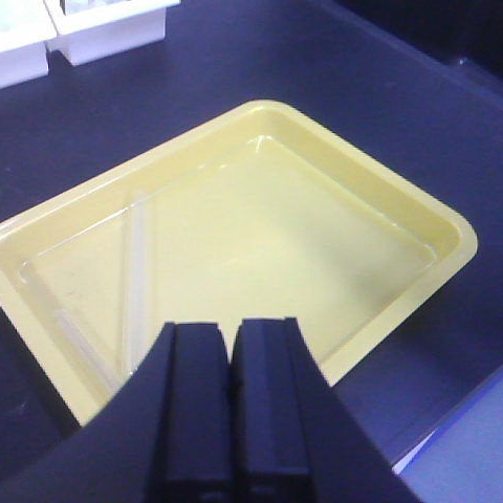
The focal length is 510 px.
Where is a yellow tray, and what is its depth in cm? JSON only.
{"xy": [256, 215], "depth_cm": 45.8}
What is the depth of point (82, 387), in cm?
31.9
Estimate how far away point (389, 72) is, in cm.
61.9
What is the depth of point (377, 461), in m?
0.07
